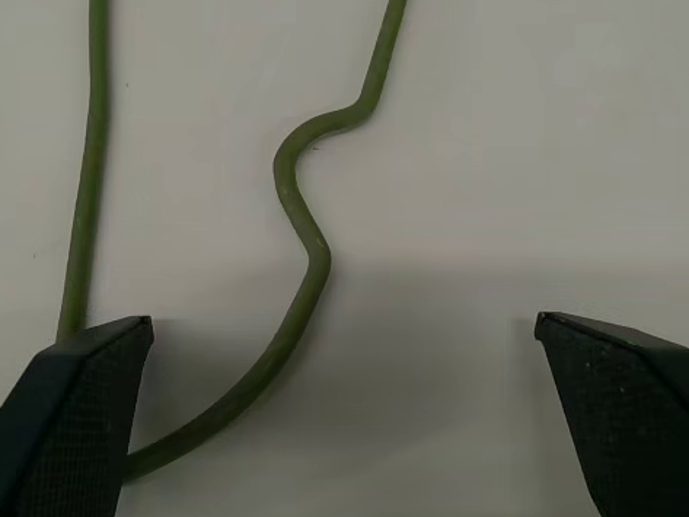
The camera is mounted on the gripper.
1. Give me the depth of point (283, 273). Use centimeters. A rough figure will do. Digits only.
11
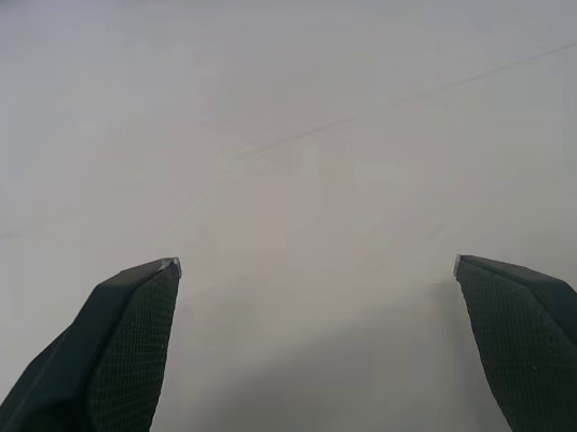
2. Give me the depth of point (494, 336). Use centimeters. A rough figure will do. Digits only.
8
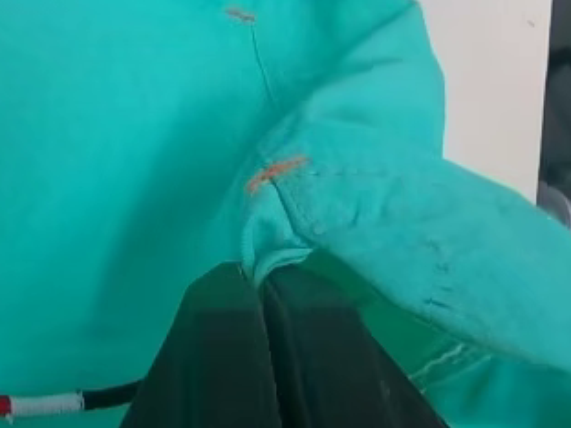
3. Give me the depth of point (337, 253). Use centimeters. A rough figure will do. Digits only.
10
